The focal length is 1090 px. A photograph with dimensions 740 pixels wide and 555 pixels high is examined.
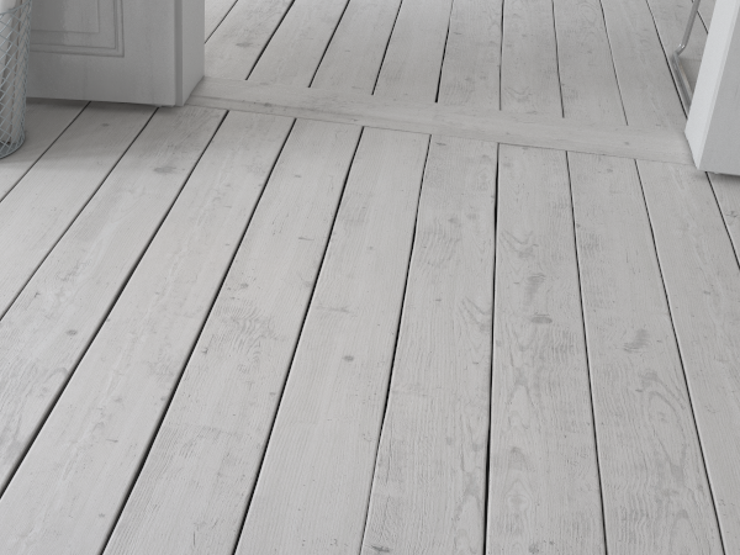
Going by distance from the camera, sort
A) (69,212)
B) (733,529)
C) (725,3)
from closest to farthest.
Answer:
(733,529) < (69,212) < (725,3)

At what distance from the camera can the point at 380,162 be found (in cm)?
261

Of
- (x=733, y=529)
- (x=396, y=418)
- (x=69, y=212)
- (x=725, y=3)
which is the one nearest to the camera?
(x=733, y=529)

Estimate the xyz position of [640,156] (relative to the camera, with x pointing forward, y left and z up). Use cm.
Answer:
(275, -68, 31)

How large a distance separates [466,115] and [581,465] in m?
1.36

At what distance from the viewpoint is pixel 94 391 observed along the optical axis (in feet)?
5.90

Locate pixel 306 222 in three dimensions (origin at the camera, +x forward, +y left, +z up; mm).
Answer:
(2331, 136, 118)

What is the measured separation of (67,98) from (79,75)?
70mm

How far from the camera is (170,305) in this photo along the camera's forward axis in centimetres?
203

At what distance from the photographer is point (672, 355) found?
2.01 m

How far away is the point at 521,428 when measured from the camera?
1.80m

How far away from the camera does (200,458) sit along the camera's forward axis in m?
1.69

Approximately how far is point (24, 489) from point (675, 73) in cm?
240

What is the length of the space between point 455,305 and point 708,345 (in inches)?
18.8

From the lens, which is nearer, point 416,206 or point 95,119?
point 416,206

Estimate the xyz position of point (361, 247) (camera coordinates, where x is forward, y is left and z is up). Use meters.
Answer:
(2.26, 0.02, 0.06)

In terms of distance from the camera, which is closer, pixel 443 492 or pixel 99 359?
pixel 443 492

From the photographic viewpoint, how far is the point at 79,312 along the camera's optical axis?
198 cm

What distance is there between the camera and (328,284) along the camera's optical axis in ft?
6.99

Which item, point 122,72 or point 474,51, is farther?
point 474,51

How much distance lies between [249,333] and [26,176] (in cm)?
77

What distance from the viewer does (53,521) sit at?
1549 mm

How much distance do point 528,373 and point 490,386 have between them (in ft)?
0.23
